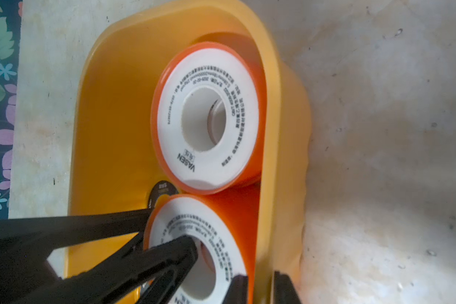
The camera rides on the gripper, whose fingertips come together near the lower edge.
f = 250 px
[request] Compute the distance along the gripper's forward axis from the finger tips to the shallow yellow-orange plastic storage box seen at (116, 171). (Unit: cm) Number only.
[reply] 9.7
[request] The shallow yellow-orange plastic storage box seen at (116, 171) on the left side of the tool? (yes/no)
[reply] Yes
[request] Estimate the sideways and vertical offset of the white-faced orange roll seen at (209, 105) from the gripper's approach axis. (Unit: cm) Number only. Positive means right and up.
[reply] (-2.4, 4.7)
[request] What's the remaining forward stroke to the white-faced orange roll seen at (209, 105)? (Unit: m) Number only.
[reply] 0.069
